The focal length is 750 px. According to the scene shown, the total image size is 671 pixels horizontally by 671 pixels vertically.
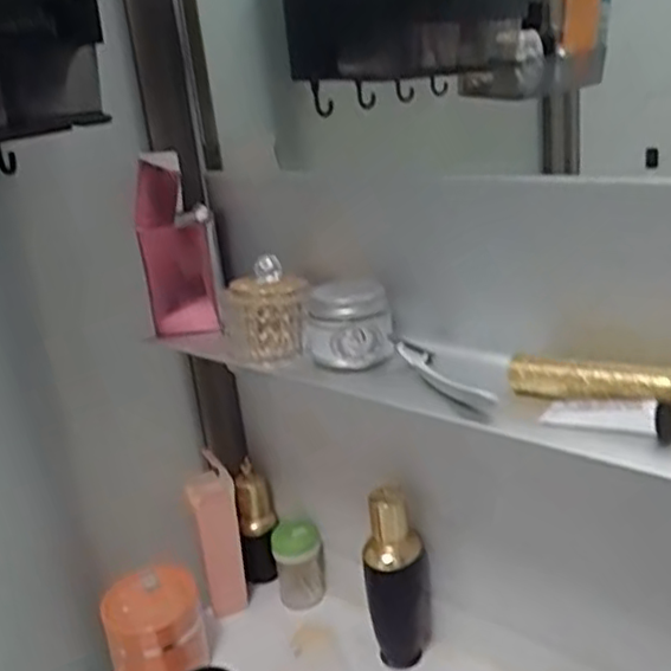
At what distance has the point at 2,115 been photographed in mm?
456

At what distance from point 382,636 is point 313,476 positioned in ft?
0.557

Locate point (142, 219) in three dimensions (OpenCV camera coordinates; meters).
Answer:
(-0.168, -0.101, 0.659)

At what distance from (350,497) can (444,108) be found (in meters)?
0.526

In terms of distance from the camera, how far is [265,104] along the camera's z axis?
2.802 ft

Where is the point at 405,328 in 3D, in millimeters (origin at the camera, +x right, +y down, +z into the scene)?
(54, -5, 576)

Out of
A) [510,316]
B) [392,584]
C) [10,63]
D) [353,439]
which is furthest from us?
[353,439]

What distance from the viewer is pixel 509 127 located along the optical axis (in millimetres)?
1084

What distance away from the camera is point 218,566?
2.476ft

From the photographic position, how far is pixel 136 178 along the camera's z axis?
0.633 meters

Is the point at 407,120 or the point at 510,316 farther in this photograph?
the point at 407,120

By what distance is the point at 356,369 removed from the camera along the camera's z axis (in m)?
0.548

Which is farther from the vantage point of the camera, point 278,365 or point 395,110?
point 395,110

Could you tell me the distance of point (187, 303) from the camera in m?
0.698

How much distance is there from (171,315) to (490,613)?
397 millimetres

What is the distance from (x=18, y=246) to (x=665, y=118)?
1441 millimetres

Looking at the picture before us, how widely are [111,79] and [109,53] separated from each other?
0.059 ft

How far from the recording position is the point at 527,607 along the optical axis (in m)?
0.661

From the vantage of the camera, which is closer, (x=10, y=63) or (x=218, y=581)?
(x=10, y=63)

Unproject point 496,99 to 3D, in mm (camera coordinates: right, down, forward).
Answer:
(221, -323, 1027)

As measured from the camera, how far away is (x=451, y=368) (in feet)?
1.801

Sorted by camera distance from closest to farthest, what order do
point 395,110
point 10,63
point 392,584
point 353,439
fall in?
point 10,63, point 392,584, point 353,439, point 395,110

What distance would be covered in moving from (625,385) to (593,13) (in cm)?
76.3
